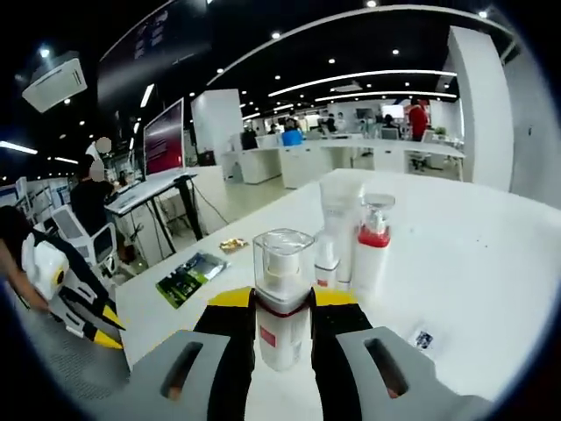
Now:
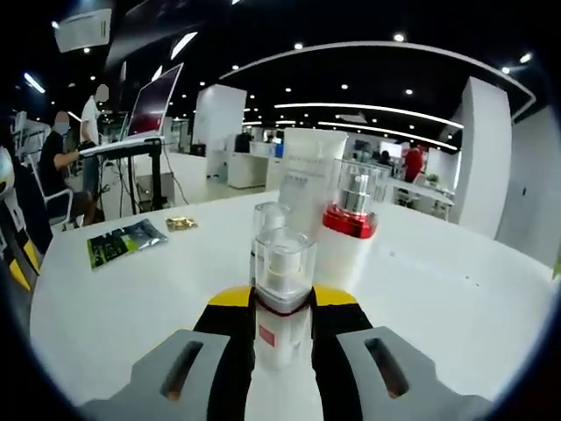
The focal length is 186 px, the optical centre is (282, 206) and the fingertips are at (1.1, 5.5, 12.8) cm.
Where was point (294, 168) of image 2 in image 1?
[332, 205]
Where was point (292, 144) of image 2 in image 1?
[328, 189]
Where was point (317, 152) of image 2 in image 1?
[347, 192]
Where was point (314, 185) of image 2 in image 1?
[347, 215]
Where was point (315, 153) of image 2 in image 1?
[345, 193]
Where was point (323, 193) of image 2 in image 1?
[354, 220]
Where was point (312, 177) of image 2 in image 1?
[345, 210]
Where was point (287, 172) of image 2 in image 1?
[328, 208]
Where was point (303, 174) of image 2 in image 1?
[339, 209]
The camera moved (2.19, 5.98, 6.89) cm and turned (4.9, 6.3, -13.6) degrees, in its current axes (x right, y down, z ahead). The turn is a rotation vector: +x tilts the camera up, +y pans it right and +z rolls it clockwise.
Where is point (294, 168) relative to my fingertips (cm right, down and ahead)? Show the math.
In image 1: (332, 205)
Lens distortion: small
Without the rotation = (332, 205) rotated by (-4.9, -6.3, 13.6) degrees = (308, 230)
Parallax in y = 230 - 168 = 62 px
Pixels from centre = 230 - 206 = 24 px
Depth = (focal length × move down - pixels from centre × move ahead) / parallax = (186 × 5.98 - 24 × 6.89) / 62 = (1112.28 - 165.36) / 62 = 946.92 / 62 = 15.3 cm
Right of the camera ≈ 1.1 cm
Down from the camera ≈ -3.2 cm
From the fingertips = (right, down, depth) - fingertips = (1.1, -3.2, 15.3) - (1.1, 5.5, 12.8) = (0.0, -8.7, 2.5) cm
Would closing now pinch that exact spot? no
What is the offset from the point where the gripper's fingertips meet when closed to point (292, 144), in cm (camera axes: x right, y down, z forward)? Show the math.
In image 1: (328, 189)
Lens distortion: small
Without the rotation = (328, 189) rotated by (-4.9, -6.3, 13.6) degrees = (308, 214)
Parallax in y = 214 - 144 = 70 px
Pixels from centre = 214 - 206 = 8 px
Depth = (focal length × move down - pixels from centre × move ahead) / parallax = (186 × 5.98 - 8 × 6.89) / 70 = (1112.28 - 55.12) / 70 = 1057.16 / 70 = 15.1 cm
Right of the camera ≈ 0.9 cm
Down from the camera ≈ -5.3 cm
From the fingertips = (right, down, depth) - fingertips = (0.9, -5.3, 15.1) - (1.1, 5.5, 12.8) = (-0.2, -10.8, 2.3) cm
Would closing now pinch that exact spot? no
